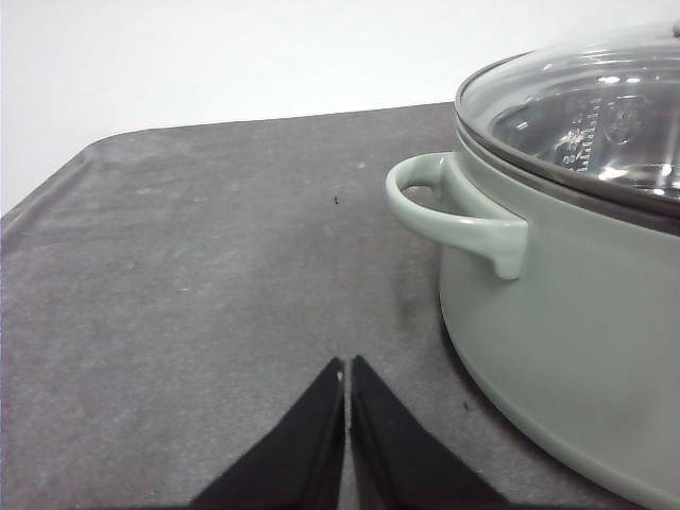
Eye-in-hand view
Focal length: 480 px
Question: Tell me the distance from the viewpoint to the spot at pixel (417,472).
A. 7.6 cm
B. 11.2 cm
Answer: A

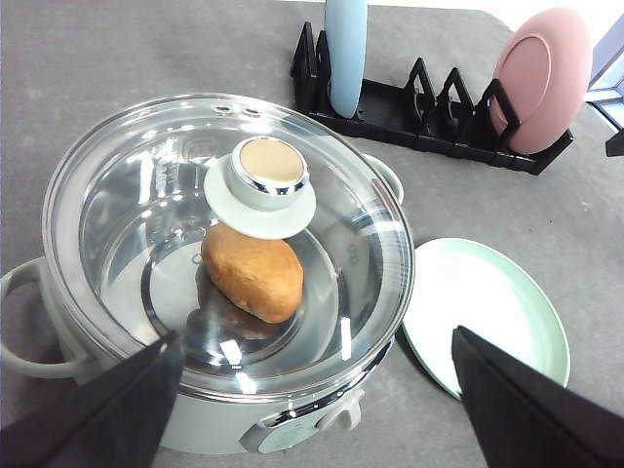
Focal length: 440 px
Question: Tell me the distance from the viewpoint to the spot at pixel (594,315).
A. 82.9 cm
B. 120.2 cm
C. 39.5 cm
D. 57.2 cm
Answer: D

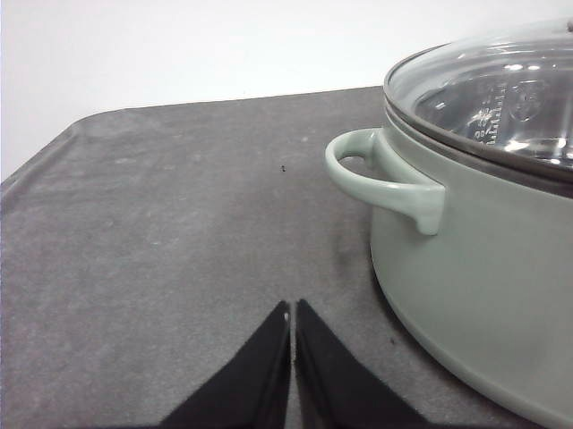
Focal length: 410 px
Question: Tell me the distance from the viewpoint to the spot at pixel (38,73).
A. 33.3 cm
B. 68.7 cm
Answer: B

